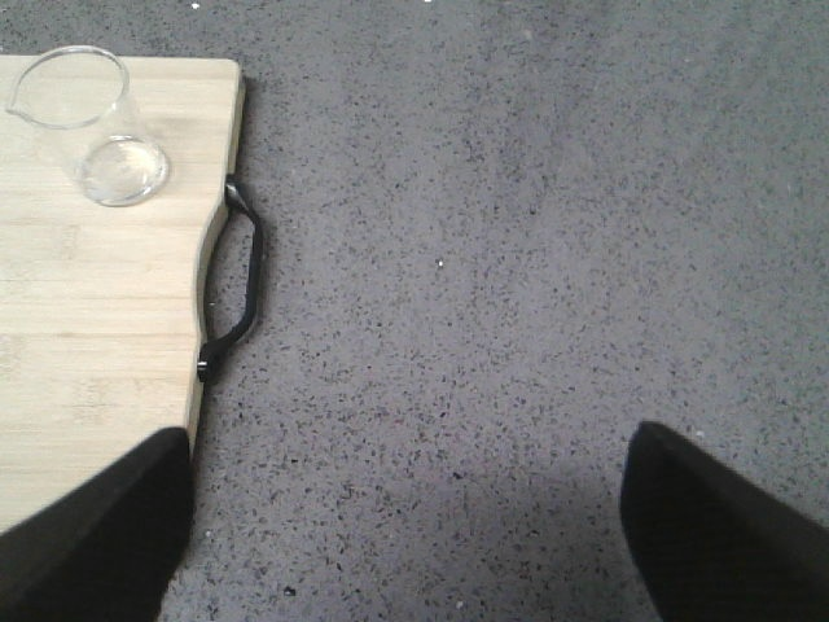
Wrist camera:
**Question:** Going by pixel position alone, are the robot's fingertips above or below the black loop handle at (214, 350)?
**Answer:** Below

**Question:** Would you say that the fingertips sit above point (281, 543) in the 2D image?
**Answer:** Yes

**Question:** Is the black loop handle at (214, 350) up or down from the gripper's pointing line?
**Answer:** Down

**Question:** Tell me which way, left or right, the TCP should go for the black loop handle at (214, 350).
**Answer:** Left

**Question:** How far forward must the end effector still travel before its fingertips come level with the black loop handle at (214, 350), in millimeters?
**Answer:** 165 mm

